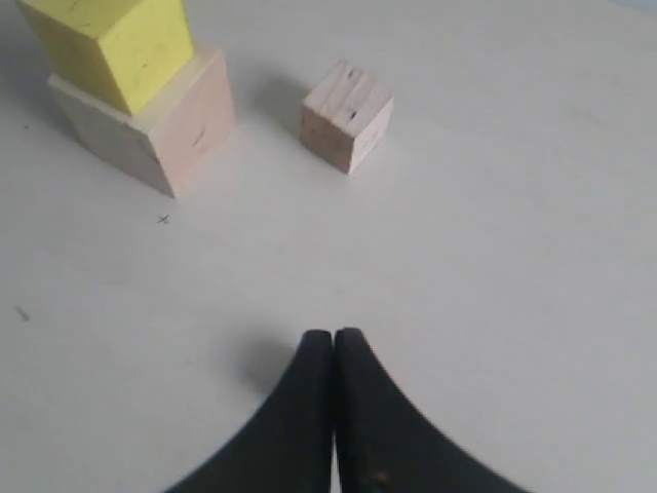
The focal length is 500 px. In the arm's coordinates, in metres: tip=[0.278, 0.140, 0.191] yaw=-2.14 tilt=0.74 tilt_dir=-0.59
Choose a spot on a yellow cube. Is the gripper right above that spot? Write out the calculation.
Yellow cube: pixel (117, 48)
Going straight down, the gripper lands at: (314, 406)
Offset right in the picture: about -0.110 m
Offset up in the picture: about 0.173 m
Picture right, in the arm's axes = (cos(yaw), sin(yaw)) = (cos(-2.14), sin(-2.14)) = (-0.539, -0.842)
Picture up, in the arm's axes = (-sin(yaw), cos(yaw)) = (0.842, -0.539)
Move = offset right * picture right + offset up * picture up = -0.110 * (-0.539, -0.842) + 0.173 * (0.842, -0.539) = (0.205, -0.001) m
New position = tip + move = (0.278, 0.140) + (0.205, -0.001) = (0.483, 0.139) m
Distance to move = sqrt(0.205^2 + (-0.001)^2) = 0.205 m
Lined up (within 0.02 m)? 0.205 >= 0.02, so no
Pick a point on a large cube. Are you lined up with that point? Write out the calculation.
Large cube: pixel (160, 144)
Going straight down, the gripper lands at: (314, 406)
Offset right in the picture: about -0.101 m
Offset up in the picture: about 0.151 m
Picture right, in the arm's axes = (cos(yaw), sin(yaw)) = (cos(-2.14), sin(-2.14)) = (-0.539, -0.842)
Picture up, in the arm's axes = (-sin(yaw), cos(yaw)) = (0.842, -0.539)
Move = offset right * picture right + offset up * picture up = -0.101 * (-0.539, -0.842) + 0.151 * (0.842, -0.539) = (0.182, 0.004) m
New position = tip + move = (0.278, 0.140) + (0.182, 0.004) = (0.460, 0.144) m
Distance to move = sqrt(0.182^2 + 0.004^2) = 0.182 m
Lined up (within 0.02 m)? 0.182 >= 0.02, so no
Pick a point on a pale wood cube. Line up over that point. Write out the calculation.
Pale wood cube: pixel (347, 110)
Going straight down, the gripper lands at: (314, 406)
Offset right in the picture: about 0.017 m
Offset up in the picture: about 0.194 m
Picture right, in the arm's axes = (cos(yaw), sin(yaw)) = (cos(-2.14), sin(-2.14)) = (-0.539, -0.842)
Picture up, in the arm's axes = (-sin(yaw), cos(yaw)) = (0.842, -0.539)
Move = offset right * picture right + offset up * picture up = 0.017 * (-0.539, -0.842) + 0.194 * (0.842, -0.539) = (0.154, -0.119) m
New position = tip + move = (0.278, 0.140) + (0.154, -0.119) = (0.432, 0.021) m
Distance to move = sqrt(0.154^2 + (-0.119)^2) = 0.195 m
Already lined up (within 0.02 m)? 0.195 >= 0.02, so no
